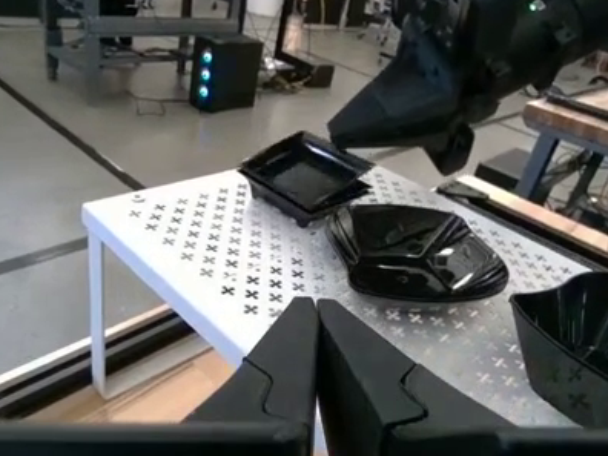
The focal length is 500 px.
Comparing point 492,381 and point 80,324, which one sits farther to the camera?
point 80,324

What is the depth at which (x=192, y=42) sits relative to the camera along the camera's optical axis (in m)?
3.899

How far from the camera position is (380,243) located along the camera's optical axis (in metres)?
0.264

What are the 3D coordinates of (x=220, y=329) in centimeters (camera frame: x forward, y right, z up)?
(22.5, -3.8, -4.6)

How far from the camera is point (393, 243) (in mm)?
266

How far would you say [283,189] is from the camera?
0.317 meters

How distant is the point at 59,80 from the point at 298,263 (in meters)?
3.957

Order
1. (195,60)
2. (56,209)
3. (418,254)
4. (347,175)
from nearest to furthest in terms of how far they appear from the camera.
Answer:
(418,254) → (347,175) → (56,209) → (195,60)

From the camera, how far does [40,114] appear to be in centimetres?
304.0

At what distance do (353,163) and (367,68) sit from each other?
534.6cm

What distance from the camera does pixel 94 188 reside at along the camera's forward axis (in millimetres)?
2393

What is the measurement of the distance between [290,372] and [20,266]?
2.011 metres

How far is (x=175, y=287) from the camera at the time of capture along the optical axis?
242mm

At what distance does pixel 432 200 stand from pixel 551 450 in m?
0.348

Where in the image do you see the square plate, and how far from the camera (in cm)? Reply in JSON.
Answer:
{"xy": [306, 172], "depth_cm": 34.1}

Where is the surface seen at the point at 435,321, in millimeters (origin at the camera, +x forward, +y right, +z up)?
(252, 65, -47)

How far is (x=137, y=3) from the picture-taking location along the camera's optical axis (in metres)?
3.552

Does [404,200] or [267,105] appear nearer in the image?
[404,200]
